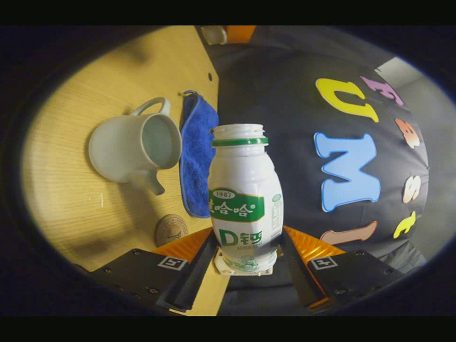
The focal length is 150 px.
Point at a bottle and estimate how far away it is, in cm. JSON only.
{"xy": [245, 194], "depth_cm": 9.3}
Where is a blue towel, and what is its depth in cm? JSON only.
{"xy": [193, 169], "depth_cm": 29.2}
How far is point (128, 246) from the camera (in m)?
0.113
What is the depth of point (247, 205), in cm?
9.5
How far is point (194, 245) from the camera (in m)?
0.103
